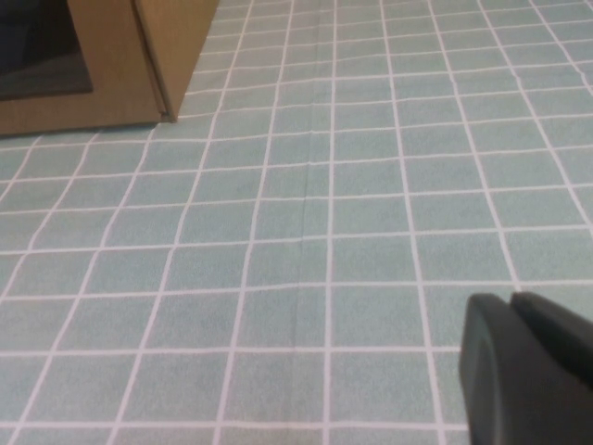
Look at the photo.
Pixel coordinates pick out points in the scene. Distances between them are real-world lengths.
- For the log: distance between the point at (50, 195) and the point at (131, 366)? No need to be exact.
- About 17 centimeters
- Would you say the point at (56, 149) is behind the point at (337, 259), depth-wise, from the camera's view? Answer yes or no.
- Yes
- Next, the distance between the point at (96, 107) and the point at (337, 259). No need to be exact.
- About 24 centimeters
- Check whether the distance from the camera to the point at (131, 366) is below 20 centimeters. Answer yes or no.
- No
- what is distance of the point at (96, 107) to the camera
No need to be exact.
- About 43 centimeters
- Estimate the extra distance from the camera to the point at (50, 195) compared with the point at (465, 298). No need to be exact.
- About 12 centimeters
- What's the z-distance of the point at (436, 403) from the camera? No need to be exact.
- About 24 centimeters
- How much distance lies between the point at (56, 149) and the point at (436, 403), point to point? No need to be exact.
- About 34 centimeters
